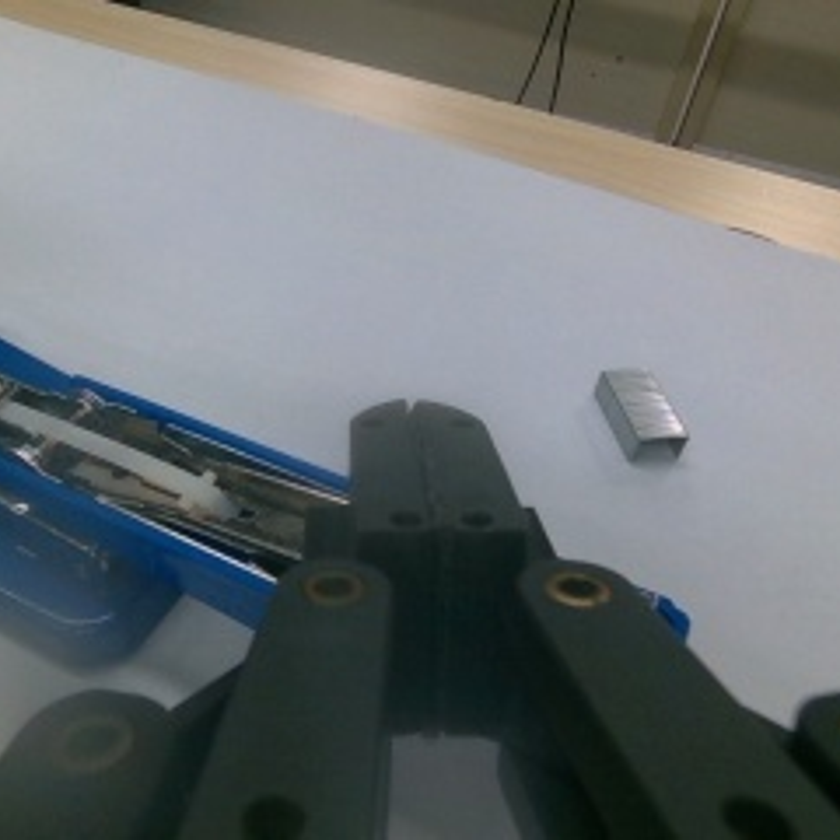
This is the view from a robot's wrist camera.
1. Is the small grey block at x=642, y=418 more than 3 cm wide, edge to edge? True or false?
False.
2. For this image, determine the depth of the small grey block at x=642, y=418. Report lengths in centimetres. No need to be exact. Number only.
18
